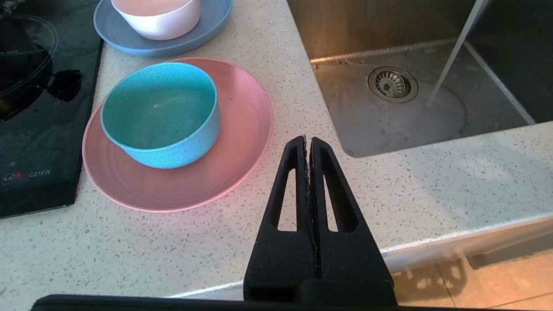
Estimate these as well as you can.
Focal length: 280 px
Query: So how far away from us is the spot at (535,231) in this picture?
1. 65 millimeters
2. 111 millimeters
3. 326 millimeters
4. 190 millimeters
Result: 3. 326 millimeters
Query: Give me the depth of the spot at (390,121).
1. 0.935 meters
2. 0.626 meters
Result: 2. 0.626 meters
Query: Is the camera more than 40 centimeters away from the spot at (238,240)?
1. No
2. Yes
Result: 1. No
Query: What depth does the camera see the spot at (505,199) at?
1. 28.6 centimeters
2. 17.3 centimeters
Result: 1. 28.6 centimeters
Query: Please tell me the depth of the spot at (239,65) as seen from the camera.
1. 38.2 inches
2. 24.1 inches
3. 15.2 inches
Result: 3. 15.2 inches
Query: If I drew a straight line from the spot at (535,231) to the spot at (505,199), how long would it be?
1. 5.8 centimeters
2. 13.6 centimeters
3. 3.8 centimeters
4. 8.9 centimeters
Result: 4. 8.9 centimeters
